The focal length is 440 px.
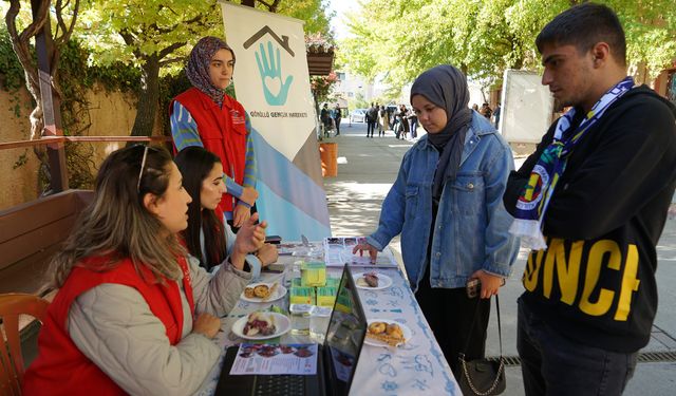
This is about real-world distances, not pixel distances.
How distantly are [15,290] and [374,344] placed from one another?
271 centimetres

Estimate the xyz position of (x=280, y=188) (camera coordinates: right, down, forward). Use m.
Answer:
(-0.57, -0.09, 4.35)

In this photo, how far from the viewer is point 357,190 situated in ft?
29.1

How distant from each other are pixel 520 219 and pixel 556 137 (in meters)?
0.31

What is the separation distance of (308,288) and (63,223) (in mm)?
3061

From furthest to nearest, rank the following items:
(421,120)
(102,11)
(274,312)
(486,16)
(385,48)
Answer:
(385,48)
(486,16)
(102,11)
(421,120)
(274,312)

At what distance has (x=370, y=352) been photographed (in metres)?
1.47

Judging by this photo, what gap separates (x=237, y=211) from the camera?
309cm

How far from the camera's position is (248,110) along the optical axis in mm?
4105

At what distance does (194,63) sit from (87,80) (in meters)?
6.52

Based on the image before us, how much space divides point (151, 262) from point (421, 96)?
4.59 feet

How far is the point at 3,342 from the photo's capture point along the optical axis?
153cm

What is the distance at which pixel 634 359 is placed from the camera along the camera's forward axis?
1.36 meters

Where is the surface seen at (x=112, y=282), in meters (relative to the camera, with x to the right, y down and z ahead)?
(-0.60, 0.22, 1.16)

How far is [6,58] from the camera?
20.3 feet

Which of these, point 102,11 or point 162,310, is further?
point 102,11

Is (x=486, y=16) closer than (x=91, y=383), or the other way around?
(x=91, y=383)

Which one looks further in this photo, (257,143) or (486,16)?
(486,16)

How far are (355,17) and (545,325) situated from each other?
25.3m

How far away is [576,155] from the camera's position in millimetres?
1382

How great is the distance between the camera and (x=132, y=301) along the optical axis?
3.84 feet

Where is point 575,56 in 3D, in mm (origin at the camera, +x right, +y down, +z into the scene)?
(724, -432, 1332)

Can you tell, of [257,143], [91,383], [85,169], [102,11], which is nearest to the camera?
[91,383]
